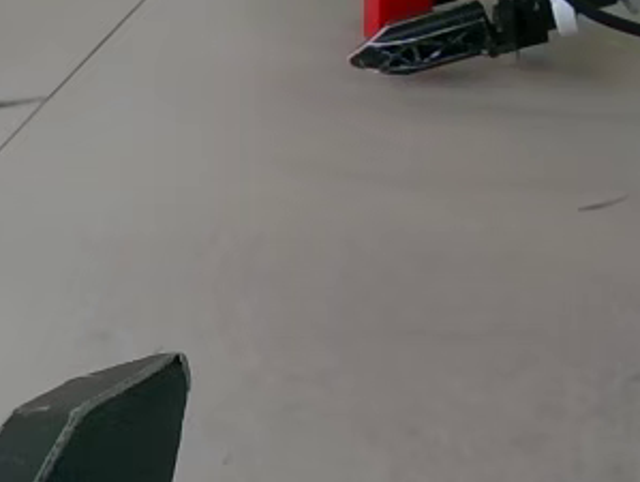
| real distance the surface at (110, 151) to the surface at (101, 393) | 34.4 centimetres. |
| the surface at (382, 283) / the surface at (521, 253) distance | 5.9 centimetres. |
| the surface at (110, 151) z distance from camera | 41.2 centimetres. |
